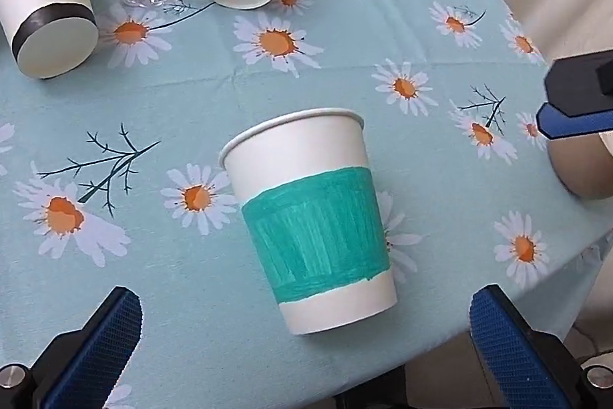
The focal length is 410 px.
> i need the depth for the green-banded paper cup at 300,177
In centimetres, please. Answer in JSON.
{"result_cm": 17.1}
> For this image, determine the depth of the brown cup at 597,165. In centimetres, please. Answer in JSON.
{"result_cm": 28.0}
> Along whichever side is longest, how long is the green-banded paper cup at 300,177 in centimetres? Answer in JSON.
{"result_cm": 9.1}
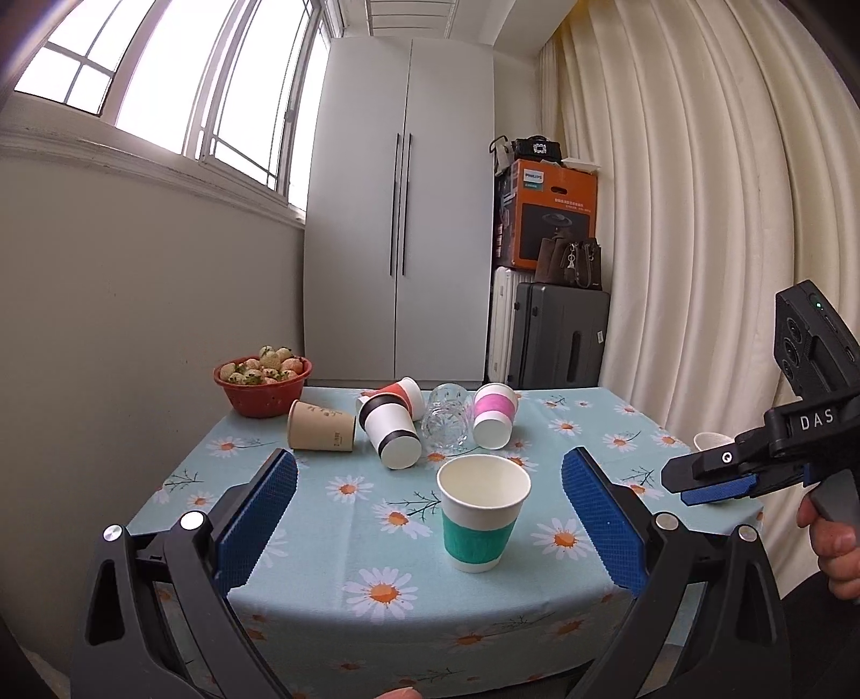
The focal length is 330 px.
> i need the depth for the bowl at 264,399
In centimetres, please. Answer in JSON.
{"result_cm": 48.0}
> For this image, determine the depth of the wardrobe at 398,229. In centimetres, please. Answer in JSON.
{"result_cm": 162.1}
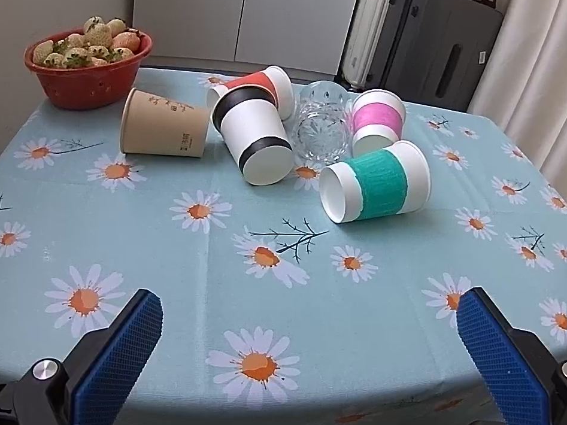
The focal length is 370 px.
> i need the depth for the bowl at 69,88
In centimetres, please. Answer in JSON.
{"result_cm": 36.5}
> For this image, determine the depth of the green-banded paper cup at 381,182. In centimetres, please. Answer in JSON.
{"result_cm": 33.0}
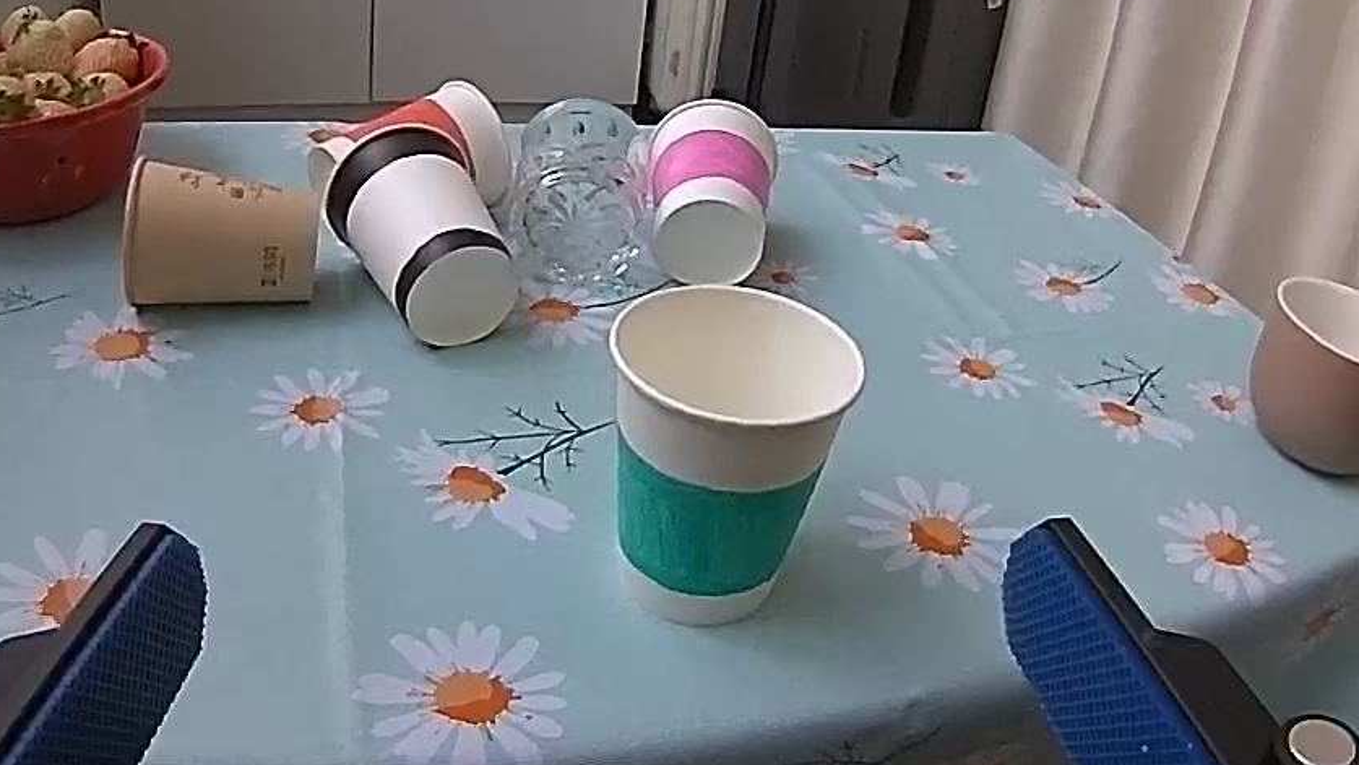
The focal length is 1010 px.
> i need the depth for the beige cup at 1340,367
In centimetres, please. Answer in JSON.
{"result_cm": 36.5}
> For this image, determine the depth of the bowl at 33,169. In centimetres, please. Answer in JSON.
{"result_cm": 46.5}
